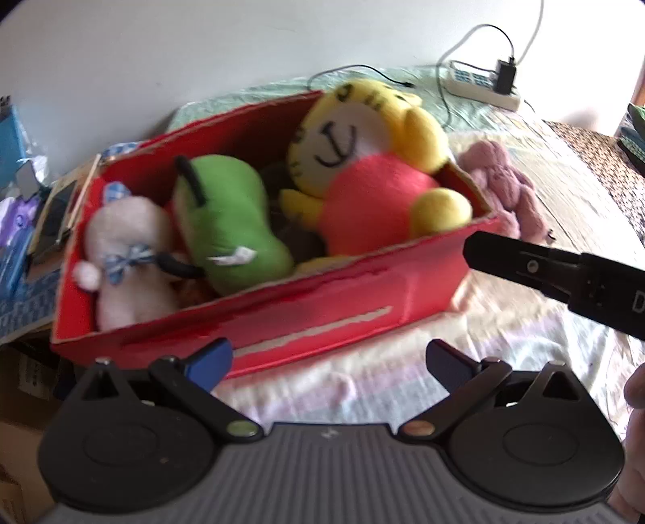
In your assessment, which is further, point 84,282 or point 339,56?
point 339,56

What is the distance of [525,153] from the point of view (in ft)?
1.285

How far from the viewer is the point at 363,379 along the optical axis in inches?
9.08

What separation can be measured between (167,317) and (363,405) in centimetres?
16.2

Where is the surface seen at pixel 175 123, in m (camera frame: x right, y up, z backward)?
(-0.313, 0.287, -0.489)

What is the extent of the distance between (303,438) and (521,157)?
1.629ft

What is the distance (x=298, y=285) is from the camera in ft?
0.469

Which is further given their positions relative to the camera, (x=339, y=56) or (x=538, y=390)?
(x=339, y=56)

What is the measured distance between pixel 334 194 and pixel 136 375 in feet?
0.541

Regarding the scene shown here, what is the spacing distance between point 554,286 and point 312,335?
154mm

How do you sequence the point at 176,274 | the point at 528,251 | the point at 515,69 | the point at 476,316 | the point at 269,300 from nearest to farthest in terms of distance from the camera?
the point at 528,251 < the point at 269,300 < the point at 176,274 < the point at 476,316 < the point at 515,69

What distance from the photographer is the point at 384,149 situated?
0.619 ft

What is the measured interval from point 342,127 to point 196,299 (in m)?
0.160

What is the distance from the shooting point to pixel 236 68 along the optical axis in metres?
0.507

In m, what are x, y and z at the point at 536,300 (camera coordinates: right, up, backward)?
(0.212, -0.034, -0.258)

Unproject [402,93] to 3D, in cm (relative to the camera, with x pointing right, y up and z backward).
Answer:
(5.5, 13.7, -20.4)

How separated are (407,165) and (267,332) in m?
0.138

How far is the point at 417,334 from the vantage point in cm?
24.6

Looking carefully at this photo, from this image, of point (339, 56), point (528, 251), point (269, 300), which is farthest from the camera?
point (339, 56)

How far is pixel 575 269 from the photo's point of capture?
70mm

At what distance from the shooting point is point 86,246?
0.550 feet

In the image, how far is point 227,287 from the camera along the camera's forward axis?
174mm

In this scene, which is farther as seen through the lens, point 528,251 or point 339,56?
point 339,56
